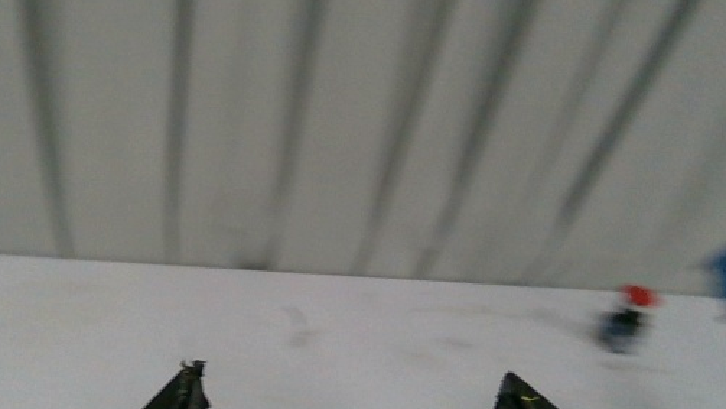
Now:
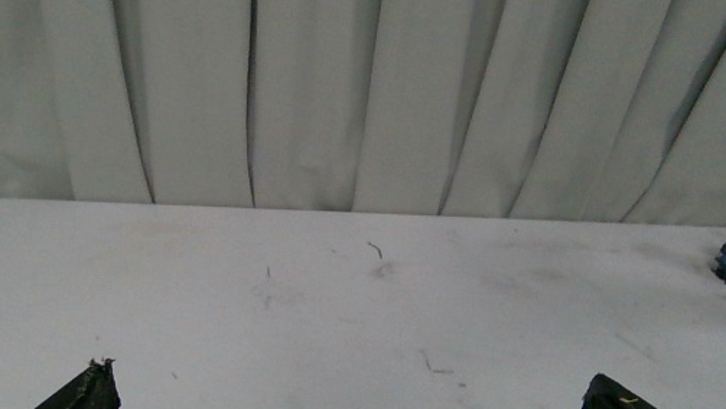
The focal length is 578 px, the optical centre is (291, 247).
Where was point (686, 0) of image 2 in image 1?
[583, 101]
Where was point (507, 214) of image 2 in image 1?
[419, 277]
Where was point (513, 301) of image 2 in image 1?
[424, 372]
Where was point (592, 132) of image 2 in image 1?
[499, 208]
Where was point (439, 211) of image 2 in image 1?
[357, 272]
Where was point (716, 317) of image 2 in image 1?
[600, 387]
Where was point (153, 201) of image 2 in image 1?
[68, 256]
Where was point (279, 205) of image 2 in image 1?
[199, 263]
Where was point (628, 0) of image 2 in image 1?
[535, 98]
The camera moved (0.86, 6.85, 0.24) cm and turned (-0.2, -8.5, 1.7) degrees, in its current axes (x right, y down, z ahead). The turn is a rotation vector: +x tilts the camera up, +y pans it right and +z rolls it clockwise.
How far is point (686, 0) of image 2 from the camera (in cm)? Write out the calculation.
Match in image 1: (583, 101)
Lens distortion: small
With the camera's turn undone = (583, 101) rotated by (0.2, 8.5, -1.7) degrees = (695, 74)
Parallax in y = 74 − 0 = 74 px
Pixels from centre = 74 − 247 = -173 px
Depth = (focal length × move down − pixels from centre × move ahead) ÷ parallax = (578 × 6.85 − (-173) × 0.24) ÷ 74 = (3959.3 − (-41.52)) ÷ 74 = 4000.82 ÷ 74 = 54.1 cm
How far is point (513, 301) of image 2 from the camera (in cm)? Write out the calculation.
Match in image 1: (424, 372)
Lens distortion: small
With the camera's turn undone = (424, 372) rotated by (0.2, 8.5, -1.7) degrees = (522, 370)
Parallax in y = 370 − 301 = 69 px
Pixels from centre = 370 − 247 = 123 px
Depth = (focal length × move down − pixels from centre × move ahead) ÷ parallax = (578 × 6.85 − 123 × 0.24) ÷ 69 = (3959.3 − 29.52) ÷ 69 = 3929.78 ÷ 69 = 57.0 cm
